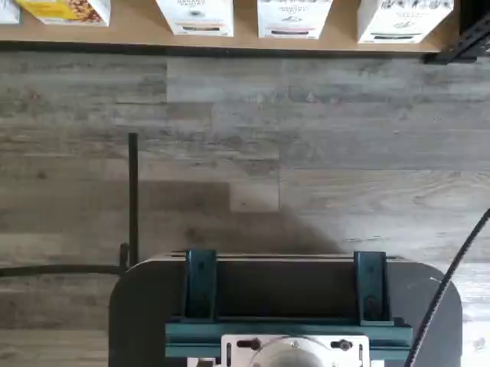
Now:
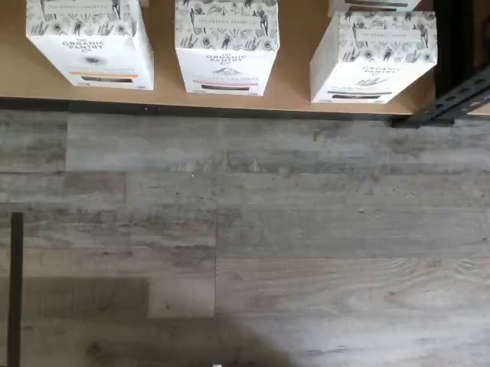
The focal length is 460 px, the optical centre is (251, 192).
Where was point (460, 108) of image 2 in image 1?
[479, 46]
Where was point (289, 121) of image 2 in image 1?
[339, 60]
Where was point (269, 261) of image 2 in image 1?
[320, 171]
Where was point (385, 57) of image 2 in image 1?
[413, 5]
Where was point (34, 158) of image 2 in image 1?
[143, 92]
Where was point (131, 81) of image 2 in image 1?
[218, 29]
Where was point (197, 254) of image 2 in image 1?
[265, 165]
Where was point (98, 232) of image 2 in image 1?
[191, 148]
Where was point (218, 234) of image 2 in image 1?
[281, 150]
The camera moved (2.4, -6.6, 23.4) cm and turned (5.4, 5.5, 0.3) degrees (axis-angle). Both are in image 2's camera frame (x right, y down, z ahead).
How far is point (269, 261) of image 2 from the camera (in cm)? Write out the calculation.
Same point in image 1: (320, 171)
Lens distortion: small
With the camera's turn undone = (320, 171) rotated by (-5.4, -5.5, -0.3) degrees = (275, 214)
Parallax in y = 214 − 261 = -47 px
Pixels from centre = 214 − 192 = 22 px
Depth = (focal length × move down − pixels from centre × move ahead) ÷ parallax = (460 × (-6.6) − 22 × 23.4) ÷ (-47) = (-3036 − 514.8) ÷ (-47) = -3550.8 ÷ (-47) = 75.5 cm
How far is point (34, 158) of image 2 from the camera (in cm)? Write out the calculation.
Same point in image 1: (143, 92)
Lens distortion: small
With the camera's turn undone = (143, 92) rotated by (-5.4, -5.5, -0.3) degrees = (97, 135)
Parallax in x = 97 − 34 = 63 px
Pixels from centre = 97 − 251 = -154 px
Depth = (focal length × move right − pixels from centre × move ahead) ÷ parallax = (460 × 2.4 − (-154) × 23.4) ÷ 63 = (1104 − (-3603.6)) ÷ 63 = 4707.6 ÷ 63 = 74.7 cm
